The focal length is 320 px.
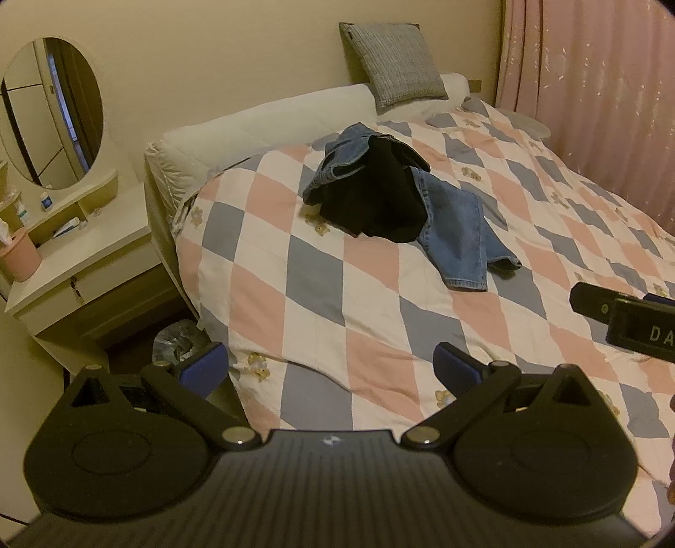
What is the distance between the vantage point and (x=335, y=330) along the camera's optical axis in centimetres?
57.6

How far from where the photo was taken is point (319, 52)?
1002 mm

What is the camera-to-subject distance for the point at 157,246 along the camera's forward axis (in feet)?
2.618

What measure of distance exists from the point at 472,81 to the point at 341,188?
4.903ft

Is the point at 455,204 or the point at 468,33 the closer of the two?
the point at 455,204

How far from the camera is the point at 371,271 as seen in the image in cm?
63.3

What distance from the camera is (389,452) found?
0.180ft

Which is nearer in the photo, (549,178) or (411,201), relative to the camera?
(411,201)

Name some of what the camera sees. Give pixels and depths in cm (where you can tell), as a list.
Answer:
- grey cushion (395, 63): 101.9 cm
- white headboard (262, 131): 90.5 cm
- black garment (371, 198): 64.7 cm
- checked quilt (338, 304): 59.9 cm
- oval mirror (53, 112)
- pink bin (19, 255)

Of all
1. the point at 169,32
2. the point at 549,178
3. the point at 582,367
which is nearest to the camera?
the point at 582,367

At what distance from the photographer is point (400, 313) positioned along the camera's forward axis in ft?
1.909

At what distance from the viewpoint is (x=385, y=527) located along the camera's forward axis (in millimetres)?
36

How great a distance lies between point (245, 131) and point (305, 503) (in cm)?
99.9

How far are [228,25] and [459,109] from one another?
0.963 meters

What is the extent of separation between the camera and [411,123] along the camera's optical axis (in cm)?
103.0

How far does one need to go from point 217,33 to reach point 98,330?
48.11 inches

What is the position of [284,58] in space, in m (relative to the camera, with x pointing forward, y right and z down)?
(0.956, -0.170, -0.769)

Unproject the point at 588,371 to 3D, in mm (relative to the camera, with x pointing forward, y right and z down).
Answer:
(438, 503, 201)
